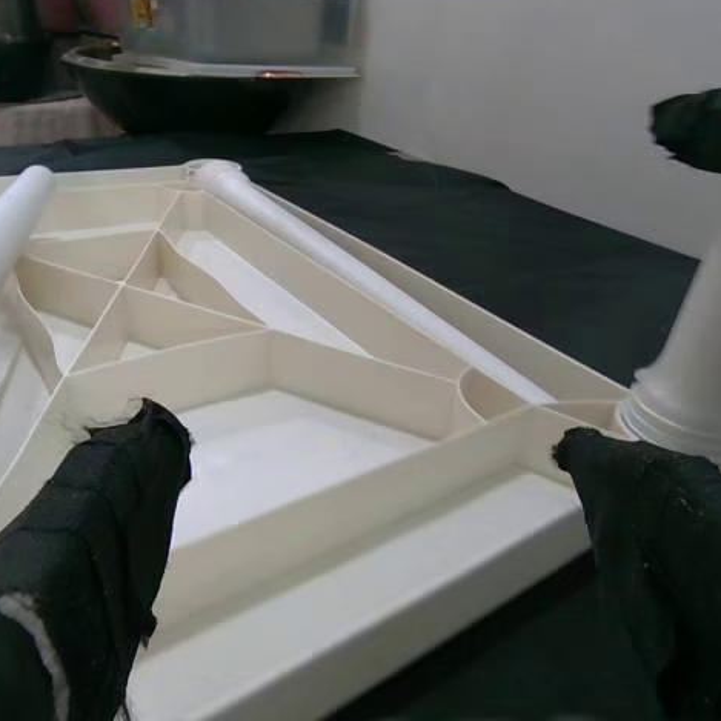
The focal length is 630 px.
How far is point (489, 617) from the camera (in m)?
0.205
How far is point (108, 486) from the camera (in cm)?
7.4
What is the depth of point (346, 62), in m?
0.893
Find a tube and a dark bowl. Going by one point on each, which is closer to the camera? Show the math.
Tube: at (222, 179), depth ≈ 48.2 cm
Dark bowl: at (126, 97), depth ≈ 83.3 cm
Comparison: 48.2 < 83.3
Closer to the camera: tube
